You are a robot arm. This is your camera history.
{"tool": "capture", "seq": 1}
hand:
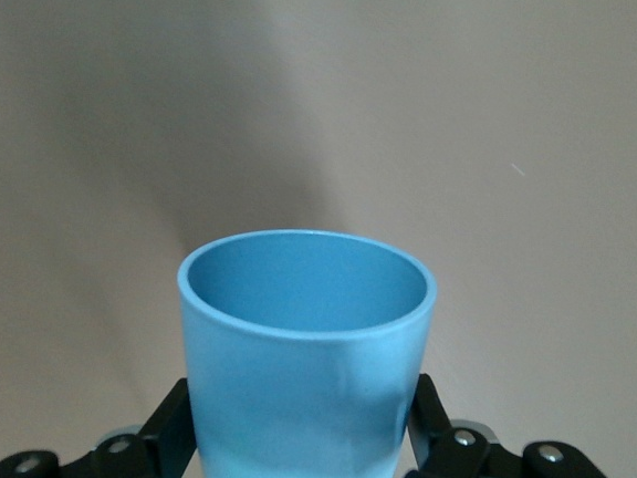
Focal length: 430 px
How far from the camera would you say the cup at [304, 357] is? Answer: 4.1 inches.
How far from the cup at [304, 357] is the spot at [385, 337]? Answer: My estimate is 0.8 inches.
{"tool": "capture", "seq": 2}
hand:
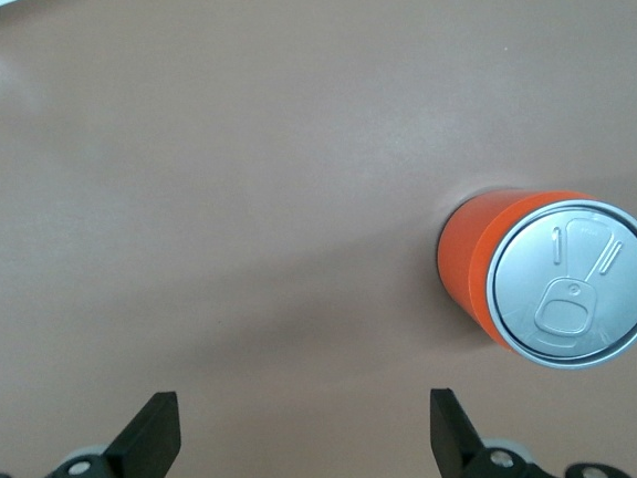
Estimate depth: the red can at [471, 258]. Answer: Approximately 17.7 inches.
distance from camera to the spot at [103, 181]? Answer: Approximately 24.0 inches.
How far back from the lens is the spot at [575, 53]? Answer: I'd estimate 21.1 inches.
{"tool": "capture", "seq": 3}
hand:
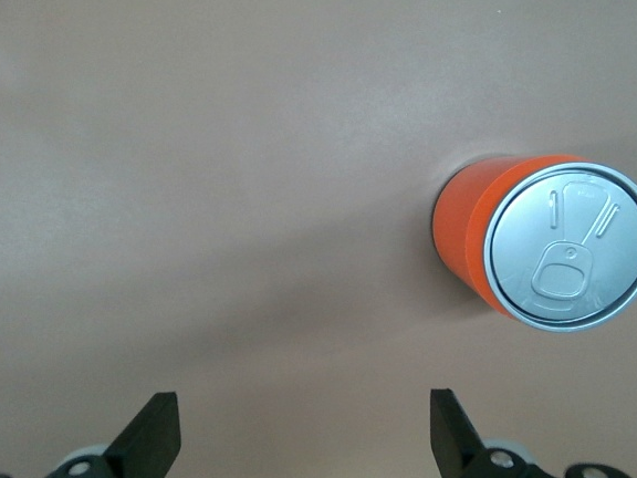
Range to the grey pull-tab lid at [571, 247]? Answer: Roughly 16.0 inches.
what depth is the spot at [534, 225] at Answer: I'd estimate 15.9 inches.
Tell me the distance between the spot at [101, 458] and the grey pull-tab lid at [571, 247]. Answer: About 16.7 inches apart.
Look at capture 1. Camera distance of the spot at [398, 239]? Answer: 9.7 inches from the camera.
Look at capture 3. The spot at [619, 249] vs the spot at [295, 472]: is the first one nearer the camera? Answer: Yes
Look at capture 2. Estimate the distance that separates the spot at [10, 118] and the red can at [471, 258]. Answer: Roughly 25.4 inches.
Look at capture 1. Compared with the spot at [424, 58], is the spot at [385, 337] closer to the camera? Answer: Yes
